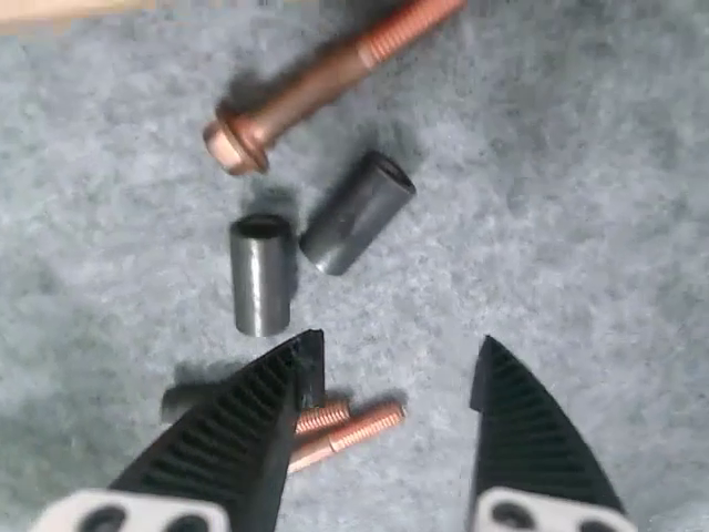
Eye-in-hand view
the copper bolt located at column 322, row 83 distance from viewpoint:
0.13 metres
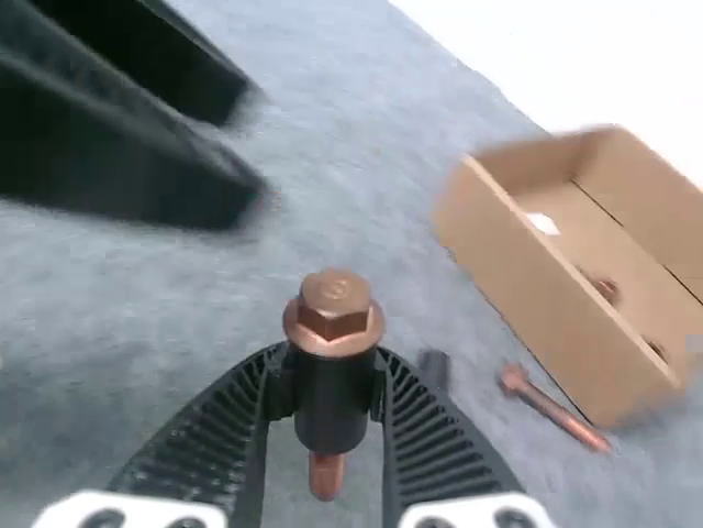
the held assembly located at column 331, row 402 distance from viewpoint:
0.11 metres
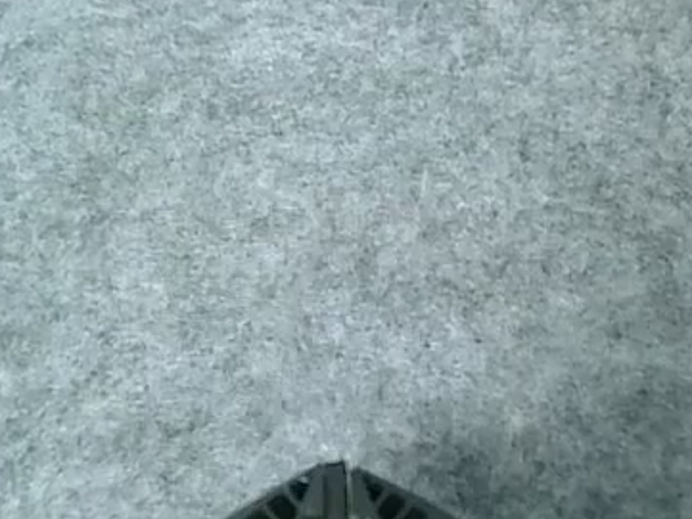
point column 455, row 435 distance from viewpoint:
0.16 metres
